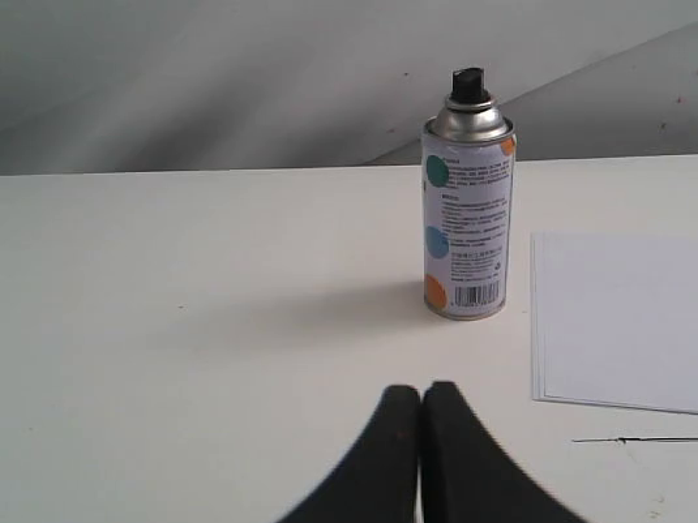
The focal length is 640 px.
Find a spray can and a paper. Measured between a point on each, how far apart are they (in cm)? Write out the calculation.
Spray can: pixel (467, 219), depth ≈ 41.0 cm
Paper: pixel (685, 325), depth ≈ 44.4 cm
Gap in the image plane ≈ 16.7 cm
Depth gap = 44.4 − 41.0 = 3.4 cm
Distance = √(gap in the image plane² + depth gap²) = √(16.7² + 3.4²) = 17.0 cm
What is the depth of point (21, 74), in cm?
73.5
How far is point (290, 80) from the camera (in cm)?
73.8
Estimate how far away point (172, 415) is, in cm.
38.5
